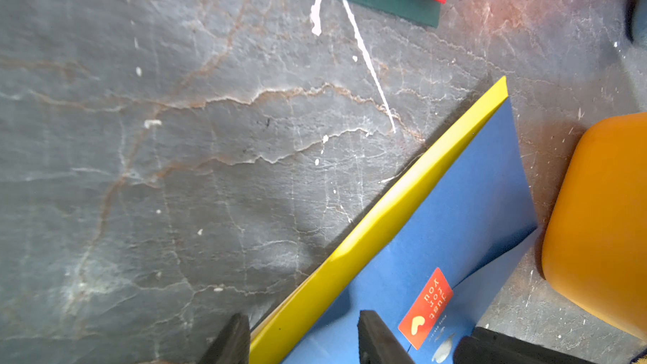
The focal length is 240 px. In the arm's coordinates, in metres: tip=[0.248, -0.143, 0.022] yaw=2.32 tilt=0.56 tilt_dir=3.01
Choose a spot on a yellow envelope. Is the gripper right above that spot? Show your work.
Yellow envelope: at (370, 226)
Where the gripper would land: (294, 314)
Gap right in the image ≈ 0.041 m
Gap up in the image ≈ 0.032 m
Image right, in the arm's axes = (cos(yaw), sin(yaw)) = (cos(2.32), sin(2.32)) = (-0.681, 0.732)
Image up, in the arm's axes = (-sin(yaw), cos(yaw)) = (-0.732, -0.681)
Move = gap right × image right + gap up × image up = 0.041 × (-0.681, 0.732) + 0.032 × (-0.732, -0.681) = (-0.051, 0.008) m
Target = tip + move = (0.248, -0.143) + (-0.051, 0.008) = (0.197, -0.135) m
Distance to move = √((-0.051)² + 0.008²) = 0.052 m
Lined up (within 0.02 m)? 0.052 ≥ 0.02, so no
